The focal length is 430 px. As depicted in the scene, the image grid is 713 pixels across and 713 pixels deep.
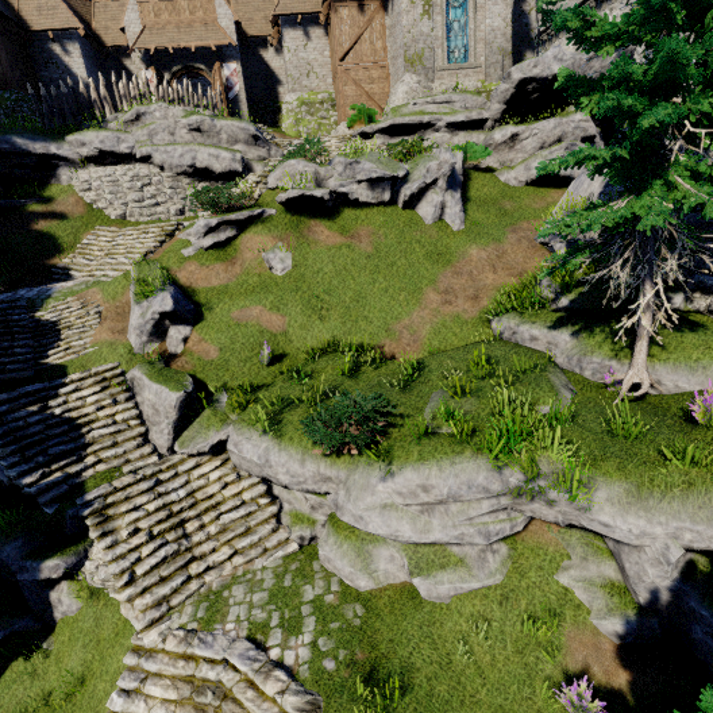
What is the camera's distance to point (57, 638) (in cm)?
975

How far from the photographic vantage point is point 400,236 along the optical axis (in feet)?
56.3

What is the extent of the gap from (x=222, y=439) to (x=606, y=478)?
348 inches

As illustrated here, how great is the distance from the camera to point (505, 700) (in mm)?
6573

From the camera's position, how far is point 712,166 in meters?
7.78

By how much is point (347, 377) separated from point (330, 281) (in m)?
4.54

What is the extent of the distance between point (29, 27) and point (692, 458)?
119ft

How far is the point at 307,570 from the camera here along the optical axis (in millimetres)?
9536

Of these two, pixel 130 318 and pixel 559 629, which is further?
pixel 130 318

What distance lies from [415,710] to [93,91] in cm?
2796

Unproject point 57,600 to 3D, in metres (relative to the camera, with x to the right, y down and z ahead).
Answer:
(-6.86, 5.59, 9.66)

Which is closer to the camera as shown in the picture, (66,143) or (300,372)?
(300,372)

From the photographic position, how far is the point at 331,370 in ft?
43.4

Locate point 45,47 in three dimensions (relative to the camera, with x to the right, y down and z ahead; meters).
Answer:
(-18.39, -18.18, 25.50)

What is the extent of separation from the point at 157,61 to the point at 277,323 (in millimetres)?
22961

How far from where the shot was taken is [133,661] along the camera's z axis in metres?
8.16

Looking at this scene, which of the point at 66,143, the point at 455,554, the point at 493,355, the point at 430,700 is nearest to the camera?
the point at 430,700

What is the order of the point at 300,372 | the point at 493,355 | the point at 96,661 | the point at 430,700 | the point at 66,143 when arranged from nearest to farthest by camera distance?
the point at 430,700
the point at 96,661
the point at 493,355
the point at 300,372
the point at 66,143

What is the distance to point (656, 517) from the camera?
647 centimetres

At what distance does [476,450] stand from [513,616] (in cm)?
284

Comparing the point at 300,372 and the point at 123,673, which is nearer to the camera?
the point at 123,673

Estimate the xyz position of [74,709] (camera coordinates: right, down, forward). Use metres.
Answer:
(-5.67, 7.11, 8.45)

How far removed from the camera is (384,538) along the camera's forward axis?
903 centimetres
